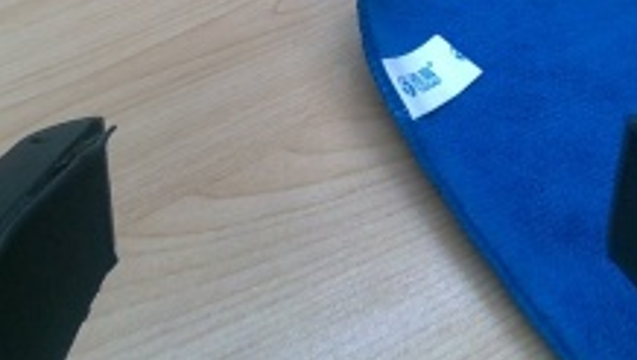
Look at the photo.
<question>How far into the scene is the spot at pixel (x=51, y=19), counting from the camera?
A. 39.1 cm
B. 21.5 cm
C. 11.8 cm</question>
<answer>B</answer>
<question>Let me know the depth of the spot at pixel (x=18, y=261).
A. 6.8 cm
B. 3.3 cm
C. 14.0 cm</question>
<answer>A</answer>
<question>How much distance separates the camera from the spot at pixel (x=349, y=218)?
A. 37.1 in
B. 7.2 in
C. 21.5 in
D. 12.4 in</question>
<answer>B</answer>
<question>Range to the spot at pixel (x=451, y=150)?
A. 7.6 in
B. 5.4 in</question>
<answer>A</answer>
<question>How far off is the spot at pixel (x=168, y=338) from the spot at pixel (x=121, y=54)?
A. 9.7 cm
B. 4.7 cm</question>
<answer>A</answer>
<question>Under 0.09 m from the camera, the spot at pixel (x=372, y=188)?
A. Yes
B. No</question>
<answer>B</answer>
